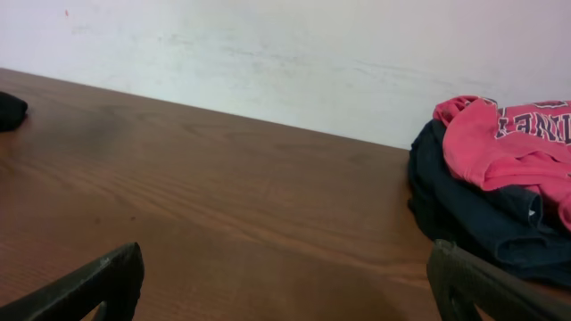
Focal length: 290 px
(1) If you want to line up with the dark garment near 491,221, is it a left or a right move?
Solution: right
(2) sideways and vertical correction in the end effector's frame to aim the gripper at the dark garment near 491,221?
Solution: right by 21.3 cm, down by 11.0 cm
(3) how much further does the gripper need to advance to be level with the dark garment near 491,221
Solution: about 17.2 cm
